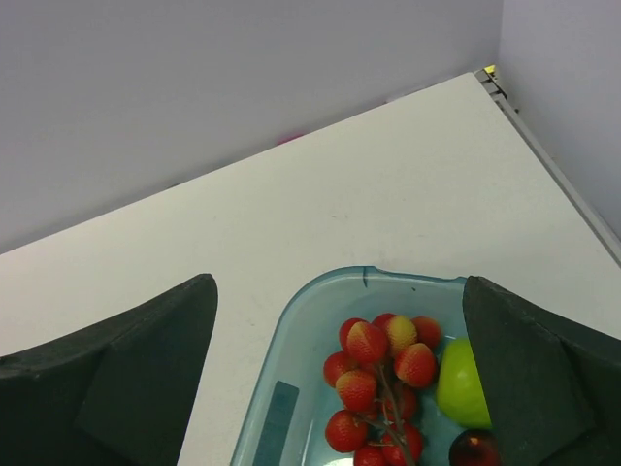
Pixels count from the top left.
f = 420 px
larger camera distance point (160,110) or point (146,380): Point (160,110).
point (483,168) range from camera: 542 mm.
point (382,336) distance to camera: 381 mm.
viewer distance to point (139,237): 657 mm.
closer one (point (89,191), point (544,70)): Point (544,70).
